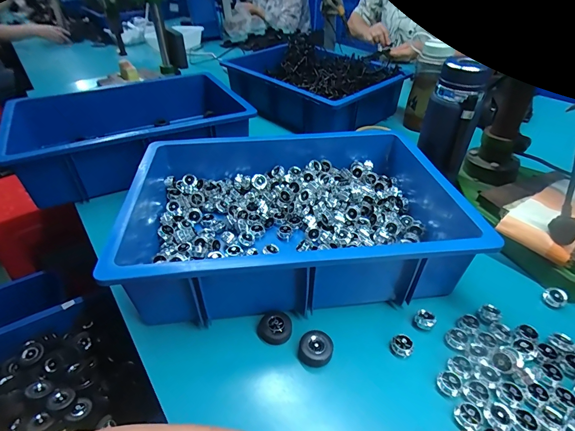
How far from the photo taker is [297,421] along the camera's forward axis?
33.8cm

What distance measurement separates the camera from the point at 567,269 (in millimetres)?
457

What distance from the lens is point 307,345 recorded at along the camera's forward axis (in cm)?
38.1

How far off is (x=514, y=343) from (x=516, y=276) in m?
0.13

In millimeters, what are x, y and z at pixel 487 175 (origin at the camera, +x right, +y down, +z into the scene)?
(376, -76, 628)

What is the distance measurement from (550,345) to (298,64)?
898 mm

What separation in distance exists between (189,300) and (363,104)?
0.65m

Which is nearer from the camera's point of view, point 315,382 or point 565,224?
point 315,382

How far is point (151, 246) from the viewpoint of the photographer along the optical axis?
524 mm

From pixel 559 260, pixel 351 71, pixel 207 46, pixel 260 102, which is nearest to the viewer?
pixel 559 260

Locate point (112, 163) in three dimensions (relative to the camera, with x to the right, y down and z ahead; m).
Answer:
(-0.391, -0.116, 0.742)

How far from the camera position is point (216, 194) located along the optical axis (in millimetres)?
603

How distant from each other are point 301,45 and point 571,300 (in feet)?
3.33

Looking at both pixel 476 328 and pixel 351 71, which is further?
pixel 351 71

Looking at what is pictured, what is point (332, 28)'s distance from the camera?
4.141 ft

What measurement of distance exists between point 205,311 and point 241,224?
172 mm

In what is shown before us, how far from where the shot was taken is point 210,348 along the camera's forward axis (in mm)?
407

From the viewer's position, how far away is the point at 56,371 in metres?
0.56

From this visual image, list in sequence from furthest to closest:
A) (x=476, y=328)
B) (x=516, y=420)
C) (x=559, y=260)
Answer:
(x=559, y=260) > (x=476, y=328) > (x=516, y=420)

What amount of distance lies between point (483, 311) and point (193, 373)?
369 millimetres

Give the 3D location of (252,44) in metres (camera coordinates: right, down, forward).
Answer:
(-0.184, -0.913, 1.778)

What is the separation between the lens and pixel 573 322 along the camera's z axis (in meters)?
0.43
